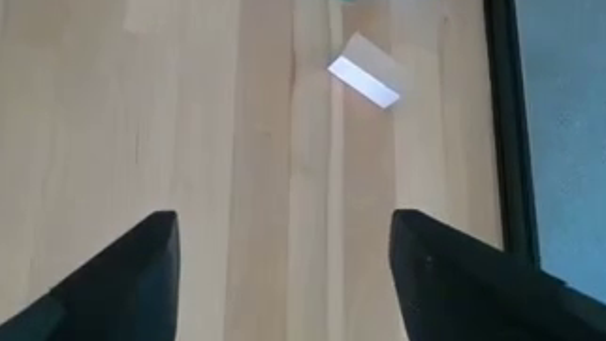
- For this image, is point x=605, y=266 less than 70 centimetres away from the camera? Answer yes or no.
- no
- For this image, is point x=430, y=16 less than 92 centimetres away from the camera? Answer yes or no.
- yes
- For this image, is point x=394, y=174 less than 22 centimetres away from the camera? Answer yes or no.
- no
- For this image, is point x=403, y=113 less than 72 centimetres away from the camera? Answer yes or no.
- yes
